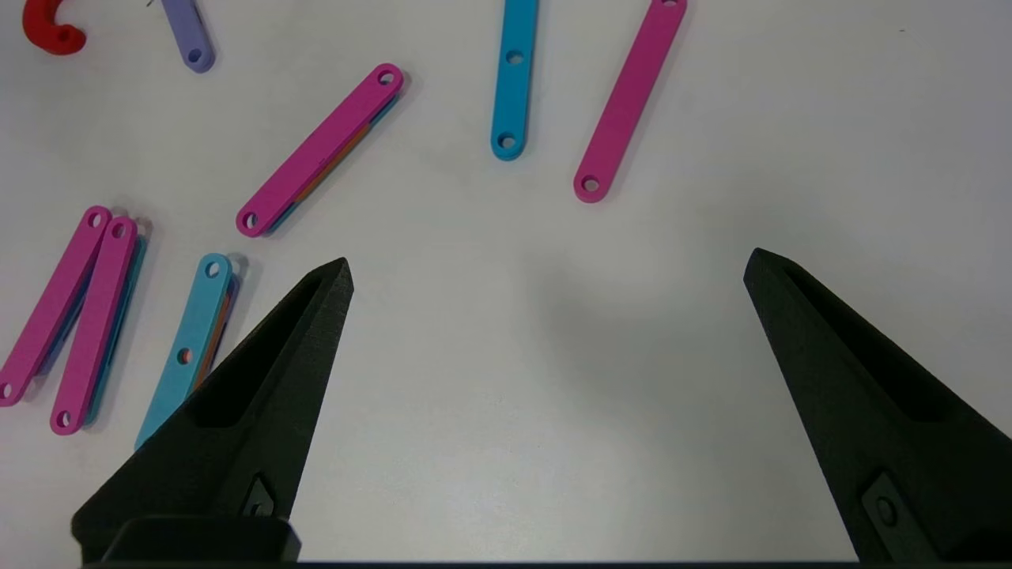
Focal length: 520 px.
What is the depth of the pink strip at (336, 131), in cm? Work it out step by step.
Real size ≈ 12.9 cm
Opposite edges: (241, 232), (397, 68)
Size in the image = √((397 − 241)² + (232 − 68)²) = 226 px
Distance from the camera = focal length × real size ÷ size in the image = 520 × 12.9 ÷ 226 = 29.7 cm
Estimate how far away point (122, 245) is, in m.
0.30
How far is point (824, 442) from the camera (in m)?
0.09
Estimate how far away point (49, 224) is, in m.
0.33
